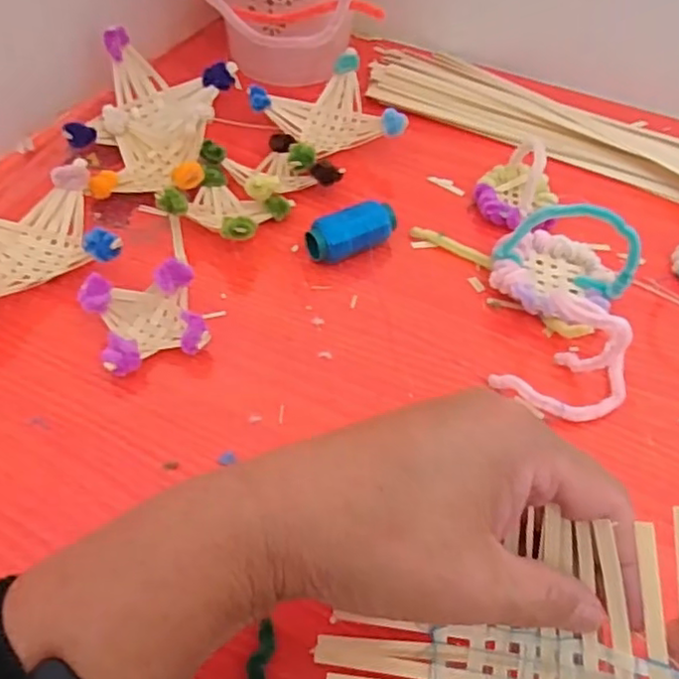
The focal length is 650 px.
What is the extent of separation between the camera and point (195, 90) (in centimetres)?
46.4

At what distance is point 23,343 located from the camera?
343 mm

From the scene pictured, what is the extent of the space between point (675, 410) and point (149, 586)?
27.9cm

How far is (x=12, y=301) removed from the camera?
0.358 m

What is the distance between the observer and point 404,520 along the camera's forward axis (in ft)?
0.595

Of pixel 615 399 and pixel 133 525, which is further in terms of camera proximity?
pixel 615 399

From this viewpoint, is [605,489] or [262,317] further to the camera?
[262,317]

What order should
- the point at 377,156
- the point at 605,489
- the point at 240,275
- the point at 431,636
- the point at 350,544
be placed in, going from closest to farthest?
the point at 350,544 → the point at 605,489 → the point at 431,636 → the point at 240,275 → the point at 377,156

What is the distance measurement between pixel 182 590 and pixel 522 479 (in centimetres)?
10.2

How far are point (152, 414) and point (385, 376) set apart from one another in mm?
119

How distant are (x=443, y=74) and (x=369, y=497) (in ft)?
1.367

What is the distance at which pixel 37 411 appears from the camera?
0.313 meters

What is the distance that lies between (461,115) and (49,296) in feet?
1.033

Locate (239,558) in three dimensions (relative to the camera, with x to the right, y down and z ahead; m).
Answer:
(-0.028, 0.061, 0.181)

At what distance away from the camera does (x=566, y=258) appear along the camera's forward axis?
1.284ft

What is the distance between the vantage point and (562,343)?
1.181ft

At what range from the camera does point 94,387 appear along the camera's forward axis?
0.324 meters

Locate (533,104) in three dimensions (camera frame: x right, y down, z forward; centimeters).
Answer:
(14.5, -17.6, 48.5)

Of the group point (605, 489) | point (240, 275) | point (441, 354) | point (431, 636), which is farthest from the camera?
point (240, 275)

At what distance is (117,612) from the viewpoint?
0.174 metres

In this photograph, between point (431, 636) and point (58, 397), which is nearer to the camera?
point (431, 636)

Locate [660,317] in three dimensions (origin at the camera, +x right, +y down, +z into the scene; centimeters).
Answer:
(18.7, -1.3, 37.7)

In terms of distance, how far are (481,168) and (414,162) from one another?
1.83 inches
